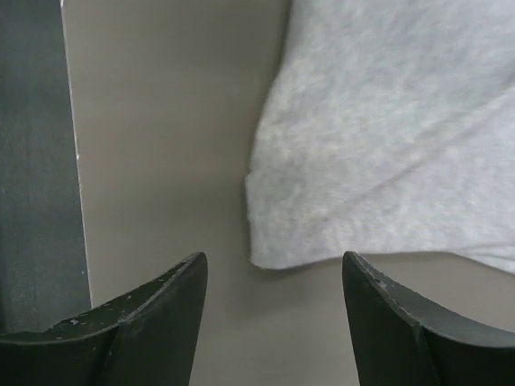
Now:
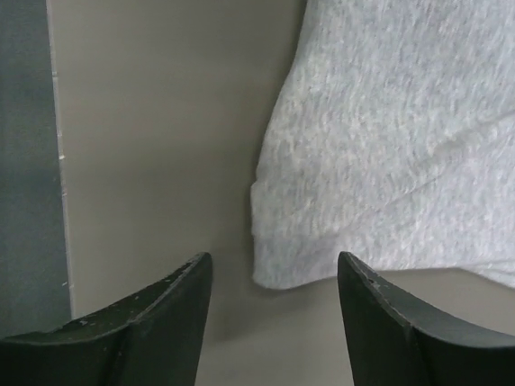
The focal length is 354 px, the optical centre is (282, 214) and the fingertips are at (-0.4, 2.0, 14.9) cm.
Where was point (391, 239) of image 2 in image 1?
[378, 223]
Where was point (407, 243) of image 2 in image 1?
[394, 227]
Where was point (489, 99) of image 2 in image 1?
[462, 92]
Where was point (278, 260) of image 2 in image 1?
[273, 243]
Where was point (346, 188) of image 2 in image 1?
[332, 175]
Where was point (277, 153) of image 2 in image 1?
[268, 146]
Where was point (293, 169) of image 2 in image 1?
[282, 160]
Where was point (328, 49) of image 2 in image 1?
[310, 53]
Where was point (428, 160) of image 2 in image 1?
[407, 149]
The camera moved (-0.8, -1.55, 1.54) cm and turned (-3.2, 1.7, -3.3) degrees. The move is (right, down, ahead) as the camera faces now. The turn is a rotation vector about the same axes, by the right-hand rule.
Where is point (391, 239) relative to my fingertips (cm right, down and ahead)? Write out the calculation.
Same point in image 1: (378, 223)
Lens distortion: small
Corrected for the turn = (378, 223) rotated by (3.2, -1.7, 3.3) degrees = (367, 208)
Shift in y = 208 − 239 = -31 px
Pixels from centre = 208 − 214 = -6 px
Depth = (focal length × move down − pixels from centre × move ahead) ÷ shift = (354 × (-1.55) − (-6) × 1.54) ÷ (-31) = (-548.7 − (-9.24)) ÷ (-31) = -539.46 ÷ (-31) = 17.4 cm
Right of the camera = (x − centre x) × depth ÷ focal length = (391 − 282) × 17.4 ÷ 354 = 5.4 cm
Down from the camera = (y − centre y) × depth ÷ focal length = (239 − 214) × 17.4 ÷ 354 = 1.2 cm
From the fingertips = (right, down, depth) − fingertips = (5.4, 1.2, 17.4) − (-0.4, 2.0, 14.9) = (5.8, -0.8, 2.5) cm
Would closing now pinch that exact spot? no
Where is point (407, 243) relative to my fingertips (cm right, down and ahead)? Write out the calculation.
Same point in image 1: (394, 227)
Lens distortion: small
Corrected for the turn = (394, 227) rotated by (3.2, -1.7, 3.3) degrees = (382, 213)
Shift in y = 213 − 243 = -30 px
Pixels from centre = 213 − 214 = -1 px
Depth = (focal length × move down − pixels from centre × move ahead) ÷ shift = (354 × (-1.55) − (-1) × 1.54) ÷ (-30) = (-548.7 − (-1.54)) ÷ (-30) = -547.16 ÷ (-30) = 18.2 cm
Right of the camera = (x − centre x) × depth ÷ focal length = (407 − 282) × 18.2 ÷ 354 = 6.4 cm
Down from the camera = (y − centre y) × depth ÷ focal length = (243 − 214) × 18.2 ÷ 354 = 1.5 cm
From the fingertips = (right, down, depth) − fingertips = (6.4, 1.5, 18.2) − (-0.4, 2.0, 14.9) = (6.8, -0.5, 3.3) cm
Would closing now pinch that exact spot? no
